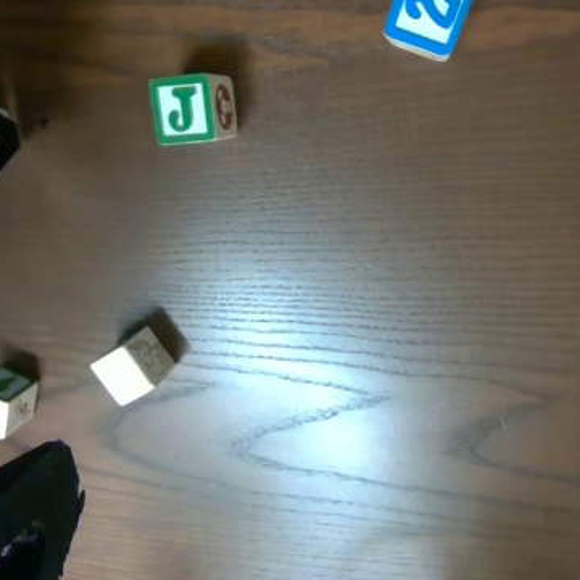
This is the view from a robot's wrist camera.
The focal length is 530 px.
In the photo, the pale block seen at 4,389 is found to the left of the gripper.
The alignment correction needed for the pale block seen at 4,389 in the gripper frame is 20 cm to the left and 12 cm down.
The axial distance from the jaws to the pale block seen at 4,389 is 20 cm.
